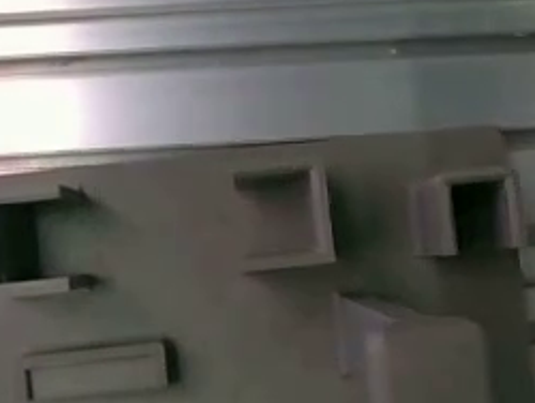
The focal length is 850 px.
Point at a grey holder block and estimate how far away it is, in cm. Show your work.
Pixel: (420, 363)
Edges: (361, 377), (486, 359)
Apparent size = √((486 − 361)² + (377 − 359)²) = 126 px
Physical size ≈ 2.9 cm
Distance from the camera = focal length × physical size ÷ apparent size = 850 × 2.9 ÷ 126 = 19.6 cm
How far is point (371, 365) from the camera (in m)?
0.20
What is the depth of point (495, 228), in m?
0.32
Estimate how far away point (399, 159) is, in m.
0.34
